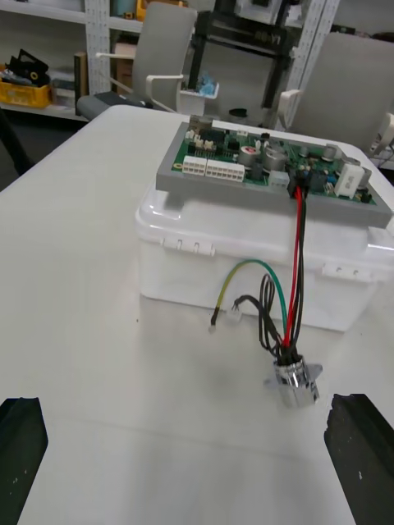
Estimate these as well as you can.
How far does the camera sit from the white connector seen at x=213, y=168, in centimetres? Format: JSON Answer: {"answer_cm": 26.7}
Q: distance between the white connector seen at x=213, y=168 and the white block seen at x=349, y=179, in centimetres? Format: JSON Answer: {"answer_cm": 11.0}
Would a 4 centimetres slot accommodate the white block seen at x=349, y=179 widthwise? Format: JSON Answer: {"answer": true}
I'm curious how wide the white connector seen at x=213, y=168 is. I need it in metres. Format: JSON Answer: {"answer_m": 0.014}
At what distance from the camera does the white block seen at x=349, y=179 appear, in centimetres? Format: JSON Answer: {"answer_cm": 25.7}
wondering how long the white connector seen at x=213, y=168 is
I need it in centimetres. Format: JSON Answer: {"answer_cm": 3.2}
